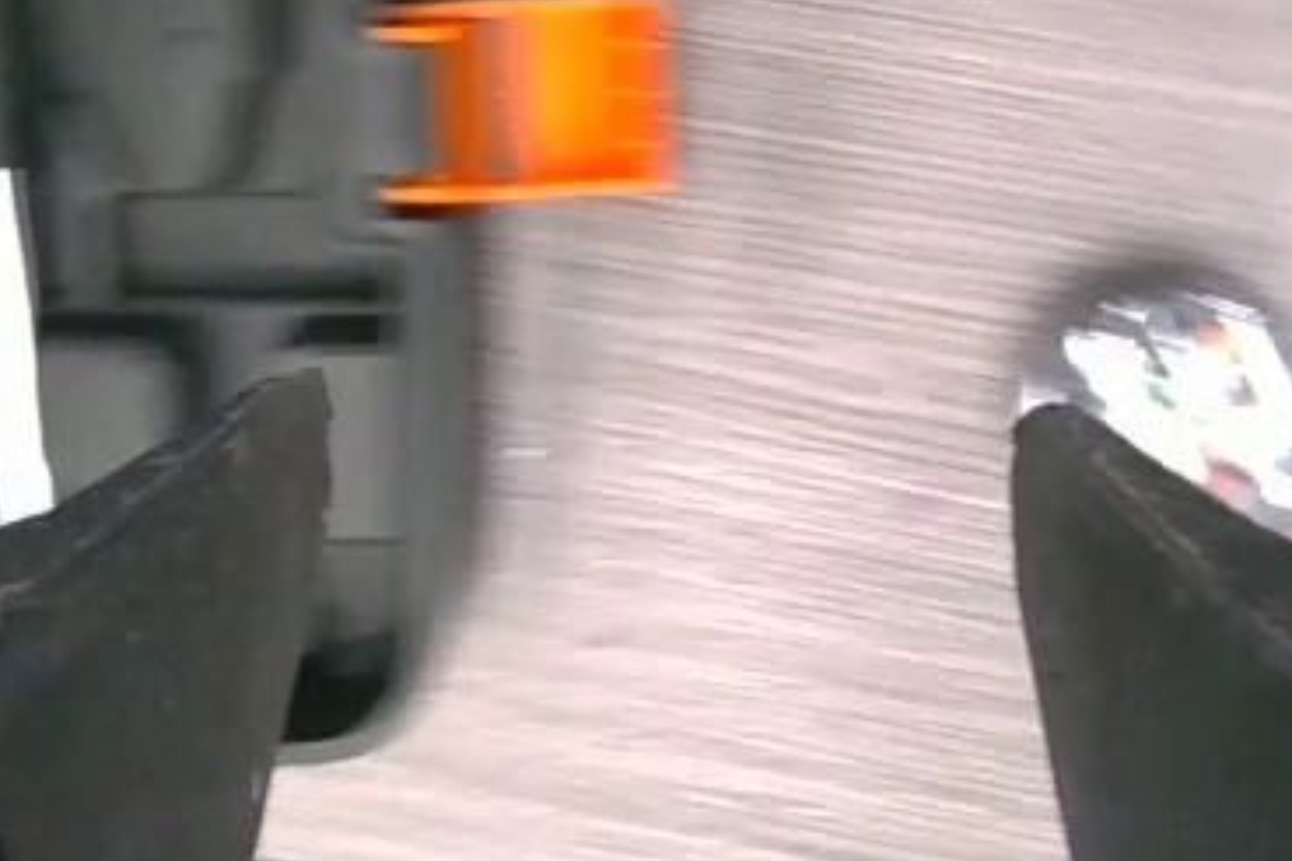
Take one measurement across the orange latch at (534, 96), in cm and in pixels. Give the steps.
True size ≈ 4.4 cm
Endpoints: (434, 104), (668, 87)
Apparent size = √((668 − 434)² + (104 − 87)²) = 235 px
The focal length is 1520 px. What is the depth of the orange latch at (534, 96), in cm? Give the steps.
Depth = focal length × true size / apparent size = 1520 × 4.4 / 235 = 28.5 cm
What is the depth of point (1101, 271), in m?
0.283
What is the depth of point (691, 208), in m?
0.290
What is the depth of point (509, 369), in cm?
30.2
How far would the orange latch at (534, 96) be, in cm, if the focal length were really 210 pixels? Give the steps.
Depth = focal length × true size / apparent size = 210 × 4.4 / 235 = 3.9 cm
